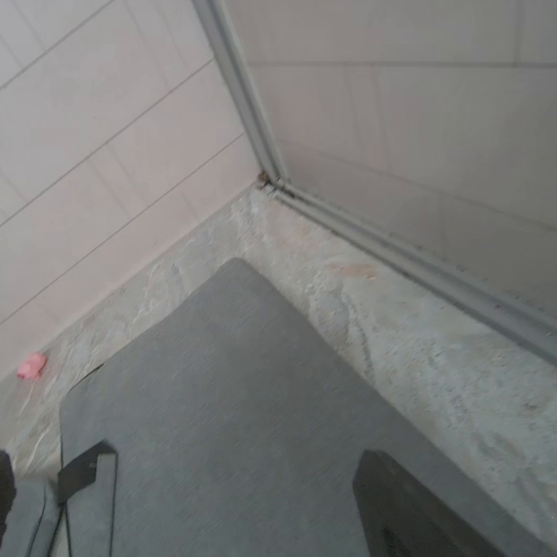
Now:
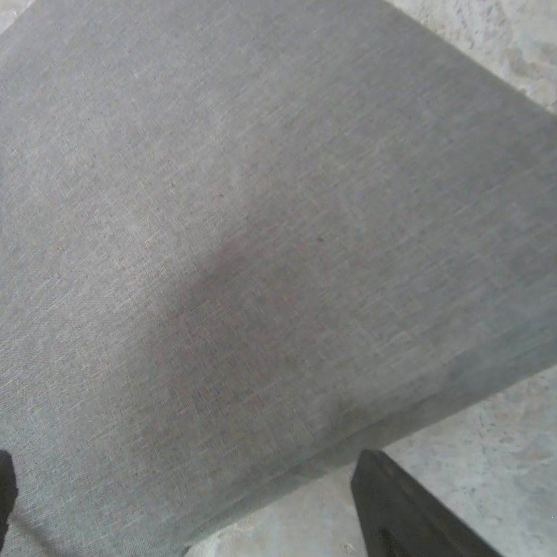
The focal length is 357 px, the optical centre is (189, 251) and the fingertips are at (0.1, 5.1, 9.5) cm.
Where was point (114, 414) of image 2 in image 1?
out of view
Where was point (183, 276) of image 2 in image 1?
out of view
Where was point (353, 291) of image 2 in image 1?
out of view
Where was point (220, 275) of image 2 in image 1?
out of view
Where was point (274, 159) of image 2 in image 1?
[330, 514]
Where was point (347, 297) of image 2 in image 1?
out of view
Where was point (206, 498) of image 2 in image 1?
out of view
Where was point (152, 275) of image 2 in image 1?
out of view
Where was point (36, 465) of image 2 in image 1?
out of view
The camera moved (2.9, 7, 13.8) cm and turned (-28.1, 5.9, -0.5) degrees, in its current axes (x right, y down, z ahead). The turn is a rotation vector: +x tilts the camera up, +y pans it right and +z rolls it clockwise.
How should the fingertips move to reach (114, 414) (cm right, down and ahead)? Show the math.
Match in image 1: out of view, so can't triangulate
Depth ≈ 17.2 cm
Right of the camera ≈ -3.6 cm
Down from the camera ≈ 7.3 cm
Offset = (right, down, depth) − fingertips = (-3.6, 7.3, 17.2) − (0.1, 5.1, 9.5) = (-3.7, 2.2, 7.7) cm
Would closing now pinch that exact spot? no
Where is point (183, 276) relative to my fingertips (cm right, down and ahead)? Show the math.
Match in image 1: out of view, so can't triangulate
Depth ≈ 17.6 cm
Right of the camera = (x − centre x) × depth / focal length = (183 − 189) × 17.6 / 357 = -0.3 cm
Down from the camera = (y − centre y) × depth / focal length = (276 − 251) × 17.6 / 357 = 1.2 cm
Offset = (right, down, depth) − fingertips = (-0.3, 1.2, 17.6) − (0.1, 5.1, 9.5) = (-0.4, -3.9, 8.1) cm
Would closing now pinch that exact spot? no
